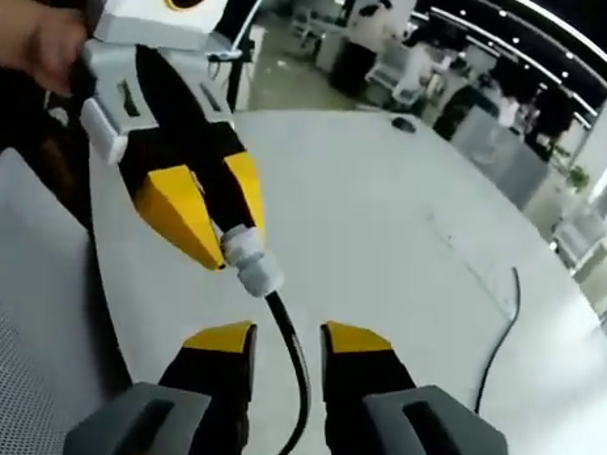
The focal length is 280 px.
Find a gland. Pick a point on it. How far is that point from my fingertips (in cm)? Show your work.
Where the fingertips would meet: at (286, 316), depth ≈ 12.5 cm
Gland: at (254, 262), depth ≈ 12.1 cm
Forward = object depth - fingertip depth = 12.1 - 12.5 = -0.4 cm
Right of the fingertips ≈ -1.5 cm
Down from the fingertips ≈ -3.0 cm
Total distance = sqrt(forward^2 + right^2 + down^2) = sqrt((-0.4)^2 + (-1.5)^2 + (-3.0)^2) = 3.4 cm
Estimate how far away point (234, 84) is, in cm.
75.5
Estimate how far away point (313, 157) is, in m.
0.585
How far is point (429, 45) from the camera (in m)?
2.753
